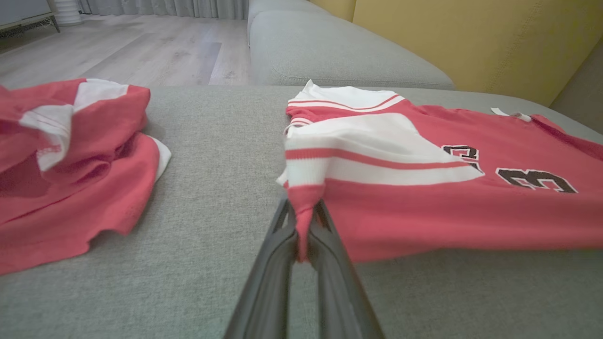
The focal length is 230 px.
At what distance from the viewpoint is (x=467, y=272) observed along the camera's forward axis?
0.507 feet

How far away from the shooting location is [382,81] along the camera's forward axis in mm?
586

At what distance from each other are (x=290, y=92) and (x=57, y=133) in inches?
10.75

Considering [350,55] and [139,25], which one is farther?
[139,25]

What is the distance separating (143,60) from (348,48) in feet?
4.897

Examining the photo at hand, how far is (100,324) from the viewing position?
4.48 inches

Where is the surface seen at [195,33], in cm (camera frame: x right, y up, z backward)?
(-101.8, 141.0, -216.7)

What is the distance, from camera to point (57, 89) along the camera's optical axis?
0.599 ft

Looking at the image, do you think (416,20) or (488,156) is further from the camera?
(416,20)

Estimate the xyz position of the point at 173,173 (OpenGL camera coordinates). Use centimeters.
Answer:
(-10.6, 0.5, -18.9)

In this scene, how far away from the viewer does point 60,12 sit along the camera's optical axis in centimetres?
195.4

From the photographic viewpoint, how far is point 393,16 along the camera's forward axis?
1.005 m

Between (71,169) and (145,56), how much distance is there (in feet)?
6.188

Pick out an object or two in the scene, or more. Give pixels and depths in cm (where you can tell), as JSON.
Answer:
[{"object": "white sleeve", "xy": [357, 141]}, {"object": "grey sofa seat", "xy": [212, 198], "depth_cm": 17.5}, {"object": "jersey", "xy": [448, 211]}, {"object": "small white tag", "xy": [516, 114]}, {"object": "pale wood floor", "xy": [141, 47], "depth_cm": 170.6}, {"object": "yellow backrest", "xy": [471, 42], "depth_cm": 64.7}]

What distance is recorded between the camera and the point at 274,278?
63mm

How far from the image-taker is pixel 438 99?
0.403m

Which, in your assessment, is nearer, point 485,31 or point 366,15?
point 485,31

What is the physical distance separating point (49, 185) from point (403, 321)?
0.234 meters
